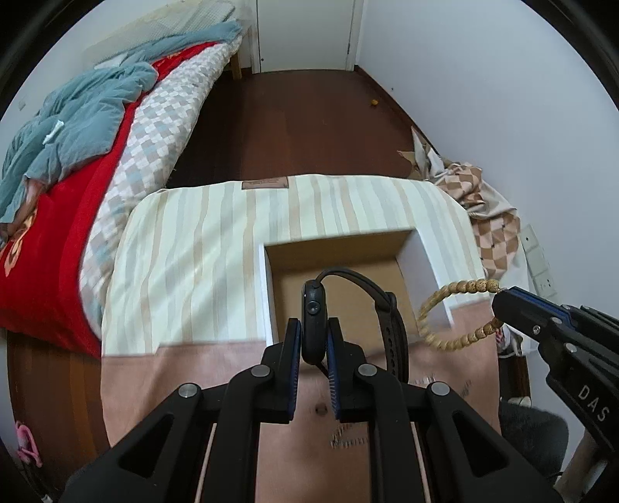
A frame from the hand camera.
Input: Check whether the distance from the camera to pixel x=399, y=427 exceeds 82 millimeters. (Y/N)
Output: N
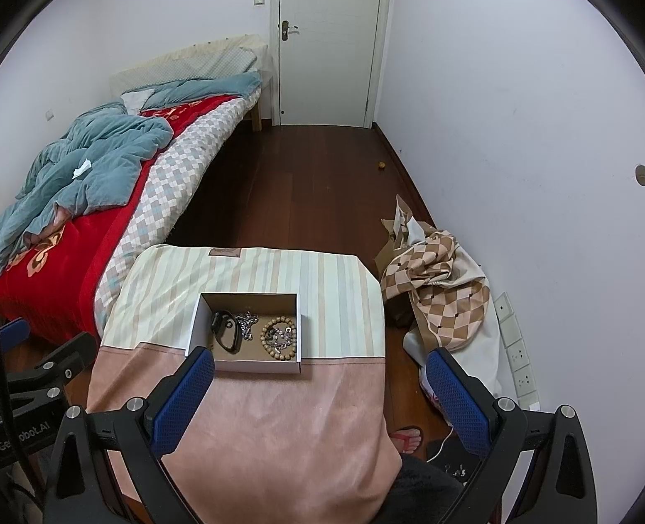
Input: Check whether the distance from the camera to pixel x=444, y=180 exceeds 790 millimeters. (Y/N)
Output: Y
